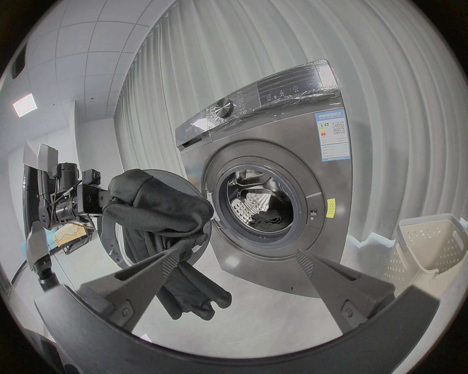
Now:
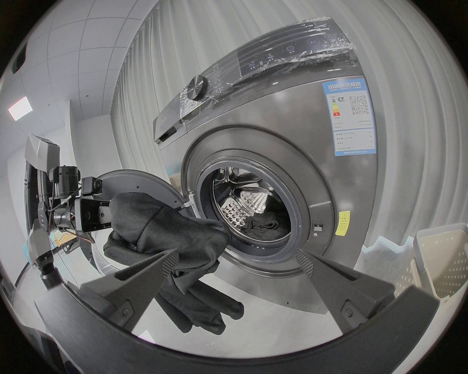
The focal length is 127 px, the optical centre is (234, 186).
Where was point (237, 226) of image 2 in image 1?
[245, 221]
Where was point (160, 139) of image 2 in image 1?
[183, 145]
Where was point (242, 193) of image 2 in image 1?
[248, 194]
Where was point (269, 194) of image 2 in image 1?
[272, 195]
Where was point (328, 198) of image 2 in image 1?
[319, 190]
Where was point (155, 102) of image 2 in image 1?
[164, 109]
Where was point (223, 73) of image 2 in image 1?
[246, 99]
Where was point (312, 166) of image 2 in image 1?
[307, 168]
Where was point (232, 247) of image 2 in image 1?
[243, 237]
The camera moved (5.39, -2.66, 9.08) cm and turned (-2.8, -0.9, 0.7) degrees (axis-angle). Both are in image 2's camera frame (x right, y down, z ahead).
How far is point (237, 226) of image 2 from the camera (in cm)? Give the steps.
In image 1: (245, 221)
Lens distortion: small
Corrected for the turn = (245, 221) rotated by (2.8, 0.9, -0.7) degrees = (247, 214)
Shift in y = 214 - 226 = -12 px
Pixels from centre = 214 - 186 = 28 px
Depth = (focal length * move down - pixels from centre * move ahead) / shift = (127 * (-2.66) - 28 * 9.08) / (-12) = (-337.82 - 254.24) / (-12) = -592.06 / (-12) = 49.3 cm
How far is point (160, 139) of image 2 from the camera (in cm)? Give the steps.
In image 1: (183, 145)
Lens distortion: too large to triangulate
Depth ≈ 39.5 cm
